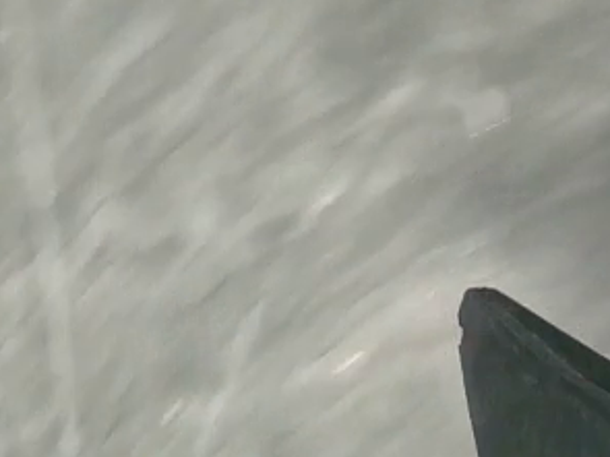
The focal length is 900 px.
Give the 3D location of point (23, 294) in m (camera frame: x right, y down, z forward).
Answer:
(-0.097, 0.023, 0.302)

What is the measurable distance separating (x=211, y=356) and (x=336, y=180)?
66 mm

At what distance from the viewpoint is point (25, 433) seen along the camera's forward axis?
0.308m

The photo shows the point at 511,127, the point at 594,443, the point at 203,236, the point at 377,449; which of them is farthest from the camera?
the point at 203,236

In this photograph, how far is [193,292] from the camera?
0.837 feet

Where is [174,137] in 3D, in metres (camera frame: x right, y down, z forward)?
(-0.038, -0.026, 0.254)

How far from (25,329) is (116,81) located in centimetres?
9.6

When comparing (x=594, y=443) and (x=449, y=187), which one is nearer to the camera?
(x=594, y=443)

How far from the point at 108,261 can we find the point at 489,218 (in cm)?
12.6

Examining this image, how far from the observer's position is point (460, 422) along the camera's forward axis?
0.210m

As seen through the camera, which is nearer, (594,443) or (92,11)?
(594,443)

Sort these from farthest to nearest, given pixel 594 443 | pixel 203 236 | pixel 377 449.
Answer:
pixel 203 236, pixel 377 449, pixel 594 443

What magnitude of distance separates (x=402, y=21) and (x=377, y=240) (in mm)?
52

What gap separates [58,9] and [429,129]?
0.446ft

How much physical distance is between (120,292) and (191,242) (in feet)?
0.114

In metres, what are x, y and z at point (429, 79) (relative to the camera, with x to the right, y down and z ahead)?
(0.028, -0.034, 0.205)

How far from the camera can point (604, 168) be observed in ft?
0.606

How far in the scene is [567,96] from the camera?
18.7cm

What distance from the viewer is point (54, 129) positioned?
0.284 metres

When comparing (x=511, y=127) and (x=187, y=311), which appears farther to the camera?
(x=187, y=311)

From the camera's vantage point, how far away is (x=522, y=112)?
194 mm

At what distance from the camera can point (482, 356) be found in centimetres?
13.7

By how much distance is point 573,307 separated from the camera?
0.628 ft
